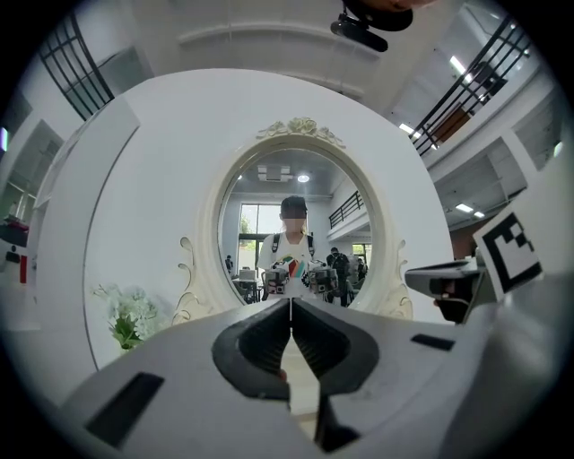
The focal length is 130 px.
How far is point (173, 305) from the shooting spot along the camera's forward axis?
0.238 metres

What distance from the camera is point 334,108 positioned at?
21.92 inches

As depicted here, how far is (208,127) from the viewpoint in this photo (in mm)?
404

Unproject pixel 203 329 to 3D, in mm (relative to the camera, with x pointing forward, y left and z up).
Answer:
(54, 44, -52)

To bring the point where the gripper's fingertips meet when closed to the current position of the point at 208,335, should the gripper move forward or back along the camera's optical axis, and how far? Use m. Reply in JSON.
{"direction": "back", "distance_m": 0.061}

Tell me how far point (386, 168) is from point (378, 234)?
1.003 ft

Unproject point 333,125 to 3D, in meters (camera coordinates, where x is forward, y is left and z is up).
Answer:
(0.476, -0.192, 0.446)

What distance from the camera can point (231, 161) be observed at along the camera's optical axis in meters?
0.345

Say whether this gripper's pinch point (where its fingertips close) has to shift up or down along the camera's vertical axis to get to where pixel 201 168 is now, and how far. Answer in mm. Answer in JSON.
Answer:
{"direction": "up", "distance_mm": 241}

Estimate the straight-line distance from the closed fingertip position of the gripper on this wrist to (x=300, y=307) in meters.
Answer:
0.019

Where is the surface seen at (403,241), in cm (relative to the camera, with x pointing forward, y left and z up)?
(33.9, -35.1, -3.5)

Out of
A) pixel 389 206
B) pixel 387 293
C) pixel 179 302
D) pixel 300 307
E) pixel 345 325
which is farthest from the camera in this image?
pixel 389 206

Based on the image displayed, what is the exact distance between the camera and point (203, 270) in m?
0.265

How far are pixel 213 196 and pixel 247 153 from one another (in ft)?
0.562

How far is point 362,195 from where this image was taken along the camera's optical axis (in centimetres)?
42.1

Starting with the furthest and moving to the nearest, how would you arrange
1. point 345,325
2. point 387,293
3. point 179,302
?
1. point 387,293
2. point 179,302
3. point 345,325

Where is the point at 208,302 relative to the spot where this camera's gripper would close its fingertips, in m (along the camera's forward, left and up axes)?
(0.140, 0.182, -0.106)

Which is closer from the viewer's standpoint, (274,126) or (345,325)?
(345,325)

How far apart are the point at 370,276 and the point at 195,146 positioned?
70.0 cm

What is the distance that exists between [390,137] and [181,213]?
1.063 m

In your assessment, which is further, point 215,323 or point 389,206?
point 389,206

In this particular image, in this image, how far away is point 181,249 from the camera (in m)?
0.273

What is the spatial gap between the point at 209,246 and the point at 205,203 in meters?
0.111

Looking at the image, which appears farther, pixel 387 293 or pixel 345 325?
pixel 387 293

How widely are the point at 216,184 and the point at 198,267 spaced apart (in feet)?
0.703

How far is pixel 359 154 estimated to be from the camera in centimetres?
42.0

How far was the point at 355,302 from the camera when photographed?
0.318m
